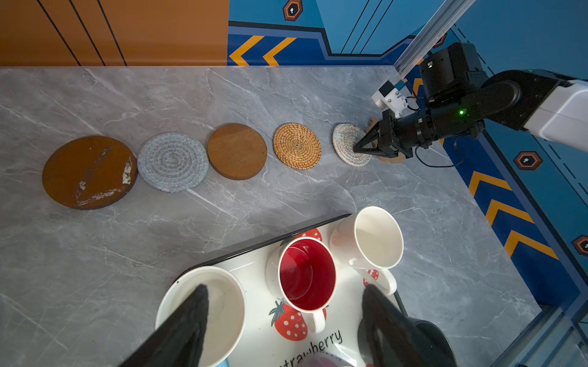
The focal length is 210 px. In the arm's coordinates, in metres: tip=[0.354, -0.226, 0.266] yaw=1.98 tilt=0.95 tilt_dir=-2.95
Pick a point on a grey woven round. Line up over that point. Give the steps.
Grey woven round: at (173, 162)
Where the gripper would land: (244, 293)
Offset right in the image ~ -0.121 m
Offset up in the image ~ 0.182 m
Image right, in the arm's axes = (cos(yaw), sin(yaw)) = (cos(1.98), sin(1.98)) = (-0.398, 0.917)
Image up, in the arm's axes = (-sin(yaw), cos(yaw)) = (-0.917, -0.398)
Move = offset right * image right + offset up * image up = -0.121 * (-0.398, 0.917) + 0.182 * (-0.917, -0.398) = (-0.119, -0.183) m
New position = tip + move = (0.354, -0.226) + (-0.119, -0.183) = (0.235, -0.409) m
Length of the move = sqrt((-0.119)**2 + (-0.183)**2) = 0.218 m
Lined up before the move (within 0.02 m)? 0.218 >= 0.02, so no
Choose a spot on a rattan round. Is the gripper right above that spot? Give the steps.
Rattan round: at (297, 146)
Where the gripper would land: (244, 293)
Offset right in the image ~ 0.102 m
Offset up in the image ~ 0.257 m
Image right, in the arm's axes = (cos(yaw), sin(yaw)) = (cos(1.98), sin(1.98)) = (-0.398, 0.917)
Image up, in the arm's axes = (-sin(yaw), cos(yaw)) = (-0.917, -0.398)
Move = offset right * image right + offset up * image up = 0.102 * (-0.398, 0.917) + 0.257 * (-0.917, -0.398) = (-0.276, -0.009) m
New position = tip + move = (0.354, -0.226) + (-0.276, -0.009) = (0.078, -0.235) m
Length of the move = sqrt((-0.276)**2 + (-0.009)**2) = 0.276 m
Lined up (within 0.02 m)? 0.276 >= 0.02, so no
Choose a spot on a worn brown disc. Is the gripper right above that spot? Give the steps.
Worn brown disc: at (89, 172)
Where the gripper would land: (244, 293)
Offset right in the image ~ -0.226 m
Offset up in the image ~ 0.148 m
Image right, in the arm's axes = (cos(yaw), sin(yaw)) = (cos(1.98), sin(1.98)) = (-0.398, 0.917)
Image up, in the arm's axes = (-sin(yaw), cos(yaw)) = (-0.917, -0.398)
Move = offset right * image right + offset up * image up = -0.226 * (-0.398, 0.917) + 0.148 * (-0.917, -0.398) = (-0.046, -0.266) m
New position = tip + move = (0.354, -0.226) + (-0.046, -0.266) = (0.308, -0.492) m
Length of the move = sqrt((-0.046)**2 + (-0.266)**2) = 0.270 m
Lined up (within 0.02 m)? 0.270 >= 0.02, so no
